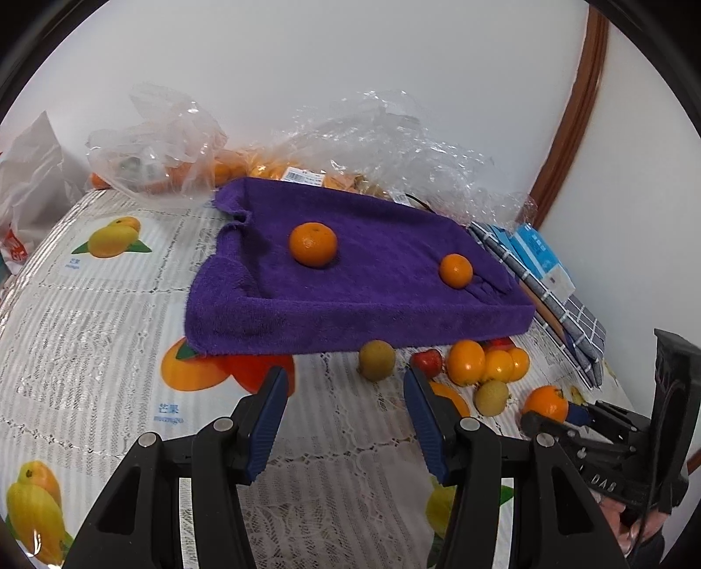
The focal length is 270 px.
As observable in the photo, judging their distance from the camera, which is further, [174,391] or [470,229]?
[470,229]

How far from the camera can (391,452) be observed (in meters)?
0.137

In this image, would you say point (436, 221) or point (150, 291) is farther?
point (436, 221)

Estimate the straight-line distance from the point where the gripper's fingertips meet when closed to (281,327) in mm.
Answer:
46

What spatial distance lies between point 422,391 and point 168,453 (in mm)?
94

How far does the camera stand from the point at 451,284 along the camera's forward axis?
0.949ft

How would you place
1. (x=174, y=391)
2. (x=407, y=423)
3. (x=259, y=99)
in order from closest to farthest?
(x=174, y=391) → (x=407, y=423) → (x=259, y=99)

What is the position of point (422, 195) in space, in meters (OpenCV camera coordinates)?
(0.132, -0.186, 0.426)

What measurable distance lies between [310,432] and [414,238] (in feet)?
0.974

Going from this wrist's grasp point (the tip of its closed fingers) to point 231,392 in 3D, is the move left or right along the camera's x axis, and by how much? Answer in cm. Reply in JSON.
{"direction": "left", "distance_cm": 6.2}

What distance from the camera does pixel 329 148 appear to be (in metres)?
0.387

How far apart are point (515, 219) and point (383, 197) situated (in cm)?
45.0

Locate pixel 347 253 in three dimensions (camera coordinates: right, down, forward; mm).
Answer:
(1, -52, 272)

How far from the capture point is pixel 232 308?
13.3 centimetres

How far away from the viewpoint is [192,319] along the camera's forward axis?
13.1 cm

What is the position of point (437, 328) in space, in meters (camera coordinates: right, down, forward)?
(0.071, 0.020, 0.200)

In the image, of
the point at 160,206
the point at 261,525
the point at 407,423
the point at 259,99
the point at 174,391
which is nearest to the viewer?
the point at 261,525

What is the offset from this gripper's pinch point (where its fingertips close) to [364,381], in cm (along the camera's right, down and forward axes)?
(1.2, 1.6, 4.0)

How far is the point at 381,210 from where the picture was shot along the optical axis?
1.151 feet

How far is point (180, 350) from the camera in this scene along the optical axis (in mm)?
139

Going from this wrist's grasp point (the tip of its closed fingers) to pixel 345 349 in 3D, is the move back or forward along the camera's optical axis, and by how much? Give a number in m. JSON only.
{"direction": "forward", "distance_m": 0.048}

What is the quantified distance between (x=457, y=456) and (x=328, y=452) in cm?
8.1

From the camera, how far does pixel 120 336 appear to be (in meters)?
0.125

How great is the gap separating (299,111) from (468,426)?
1.550 feet

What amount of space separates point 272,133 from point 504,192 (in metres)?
0.573

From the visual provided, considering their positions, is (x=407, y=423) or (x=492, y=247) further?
(x=492, y=247)

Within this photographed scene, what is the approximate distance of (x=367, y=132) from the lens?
0.398 m
